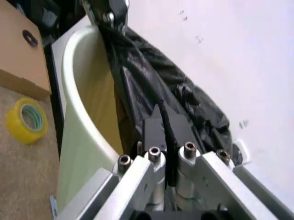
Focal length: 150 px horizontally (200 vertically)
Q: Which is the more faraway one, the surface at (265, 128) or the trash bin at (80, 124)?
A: The surface at (265, 128).
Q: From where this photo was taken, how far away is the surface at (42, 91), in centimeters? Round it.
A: 62 cm.
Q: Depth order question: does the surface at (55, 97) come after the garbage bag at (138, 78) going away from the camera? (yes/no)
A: Yes.
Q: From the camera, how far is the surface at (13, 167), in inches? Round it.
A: 18 in.
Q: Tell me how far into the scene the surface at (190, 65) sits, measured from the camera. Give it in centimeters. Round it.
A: 56 cm.
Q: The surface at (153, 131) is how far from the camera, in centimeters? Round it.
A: 11 cm.
